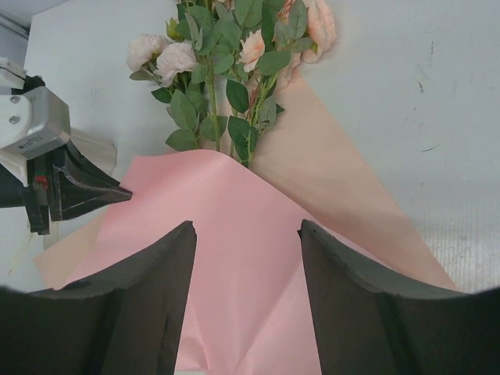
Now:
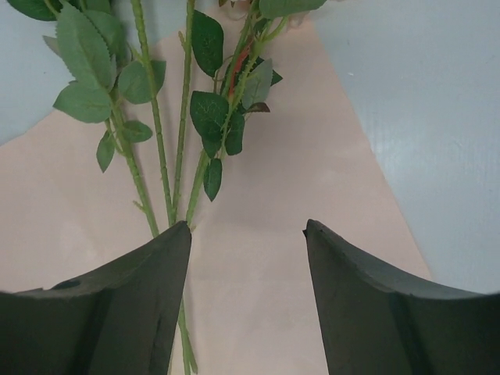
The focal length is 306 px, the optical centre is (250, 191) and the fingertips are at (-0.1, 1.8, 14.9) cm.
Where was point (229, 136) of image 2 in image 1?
[251, 145]
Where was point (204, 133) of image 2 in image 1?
[236, 141]
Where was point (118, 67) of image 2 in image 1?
[200, 120]
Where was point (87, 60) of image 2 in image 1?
[183, 115]
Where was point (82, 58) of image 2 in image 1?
[181, 114]
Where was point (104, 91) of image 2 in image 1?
[191, 131]
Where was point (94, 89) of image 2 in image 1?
[185, 130]
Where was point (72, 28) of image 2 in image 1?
[178, 100]
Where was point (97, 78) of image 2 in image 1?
[187, 124]
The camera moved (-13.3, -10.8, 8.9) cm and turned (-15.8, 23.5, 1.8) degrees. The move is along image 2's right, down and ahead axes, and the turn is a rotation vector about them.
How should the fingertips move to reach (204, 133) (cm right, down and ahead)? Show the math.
Match in image 1: (236, 141)
Lens distortion: small
Without the rotation = (236, 141) rotated by (15.8, -23.5, -1.8) degrees = (87, 37)
Disparity in x = 87 − 204 = -117 px
Pixels from centre = 87 − 250 = -163 px
Depth = (focal length × move right − pixels from centre × move ahead) / disparity = (306 × (-13.3) − (-163) × 8.9) / (-117) = (-4069.8 − (-1450.7)) / (-117) = -2619.1 / (-117) = 22.4 cm
Right of the camera = (x − centre x) × depth / focal length = (204 − 250) × 22.4 / 306 = -3.4 cm
Down from the camera = (y − centre y) × depth / focal length = (133 − 191) × 22.4 / 306 = -4.2 cm
Offset = (right, down, depth) − fingertips = (-3.4, -4.2, 22.4) − (-0.1, 1.8, 14.9) = (-3.3, -6.0, 7.5) cm
Between the fingers? no
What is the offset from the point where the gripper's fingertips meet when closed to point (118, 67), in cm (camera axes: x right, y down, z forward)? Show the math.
Match in image 1: (200, 120)
Lens distortion: small
Without the rotation = (200, 120) rotated by (15.8, -23.5, -1.8) degrees = (30, 1)
Disparity in x = 30 − 118 = -88 px
Pixels from centre = 30 − 250 = -220 px
Depth = (focal length × move right − pixels from centre × move ahead) / disparity = (306 × (-13.3) − (-220) × 8.9) / (-88) = (-4069.8 − (-1958)) / (-88) = -2111.8 / (-88) = 24.0 cm
Right of the camera ≈ -10.5 cm
Down from the camera ≈ -9.8 cm
Offset = (right, down, depth) − fingertips = (-10.5, -9.8, 24.0) − (-0.1, 1.8, 14.9) = (-10.4, -11.6, 9.1) cm
Between the fingers? no
